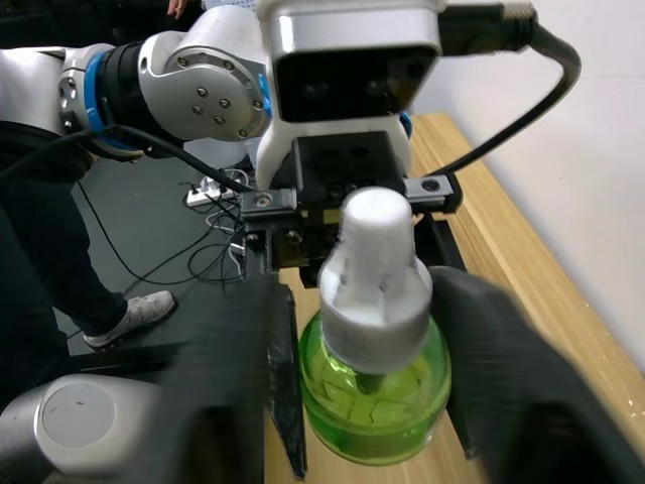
distance from camera to the surface at column 287, row 30 ... 9 cm.
viewer distance to the surface at column 472, row 250 ... 42 cm.
distance camera to the surface at column 131, row 346 ... 106 cm.
depth to the surface at column 30, row 455 ... 30 cm.
the surface at column 239, row 106 camera distance ... 21 cm.
the surface at column 135, row 82 depth value ... 22 cm.
